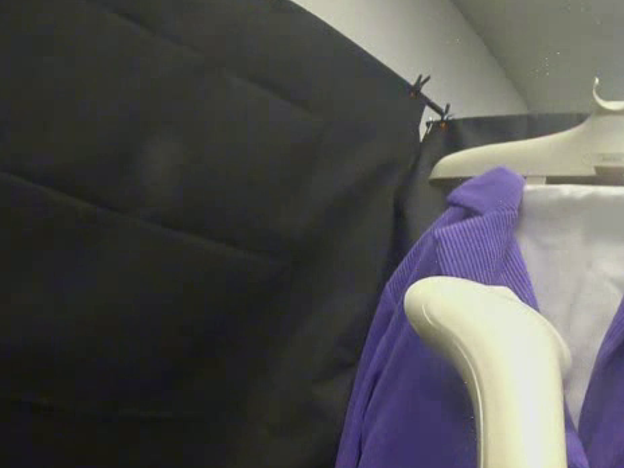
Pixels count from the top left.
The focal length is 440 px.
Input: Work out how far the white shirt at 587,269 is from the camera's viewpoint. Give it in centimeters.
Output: 25.8 cm
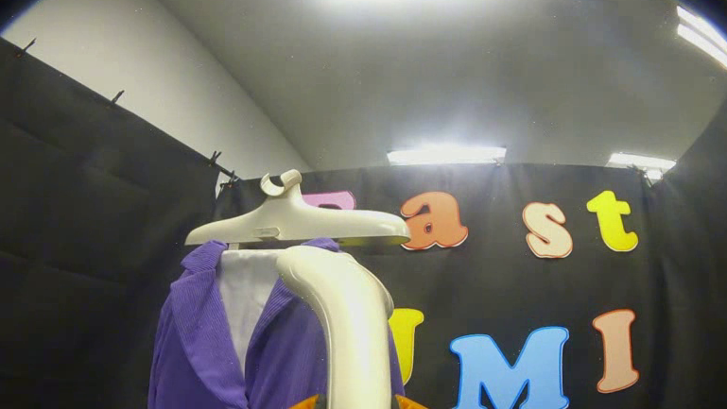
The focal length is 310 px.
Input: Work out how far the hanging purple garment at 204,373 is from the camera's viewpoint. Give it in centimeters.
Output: 26.6 cm
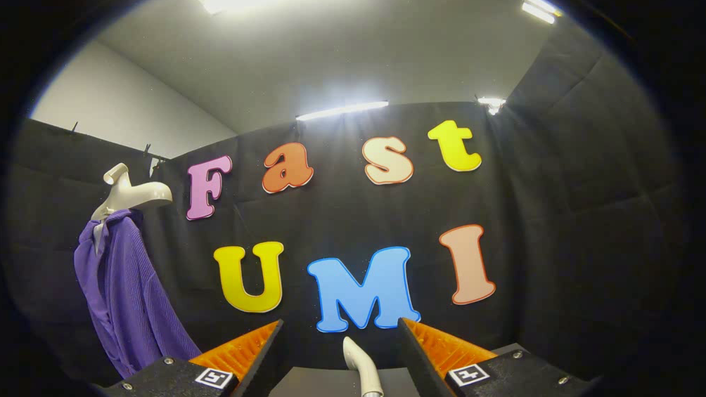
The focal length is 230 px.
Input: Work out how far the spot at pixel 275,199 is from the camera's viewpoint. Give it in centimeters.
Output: 84.2 cm
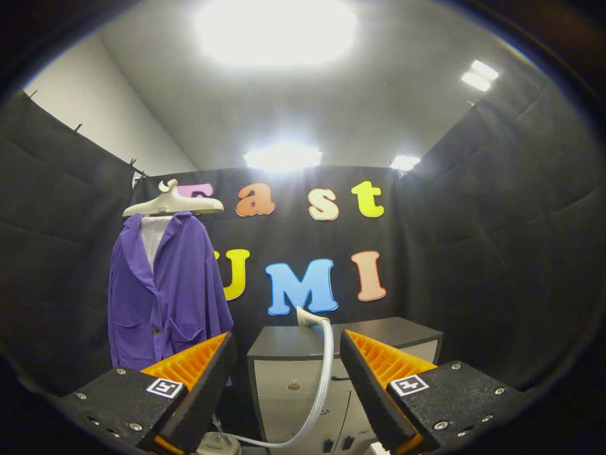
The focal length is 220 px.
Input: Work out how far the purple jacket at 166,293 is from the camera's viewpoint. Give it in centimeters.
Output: 46.8 cm
